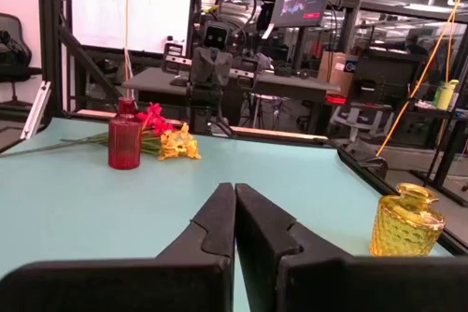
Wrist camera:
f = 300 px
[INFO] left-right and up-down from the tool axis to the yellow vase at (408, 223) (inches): right by 8.7, then down by 6.1
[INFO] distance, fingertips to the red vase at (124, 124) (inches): 16.9
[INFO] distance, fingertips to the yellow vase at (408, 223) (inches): 13.2
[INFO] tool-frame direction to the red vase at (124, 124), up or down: down
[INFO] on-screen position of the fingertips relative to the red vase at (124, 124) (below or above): below
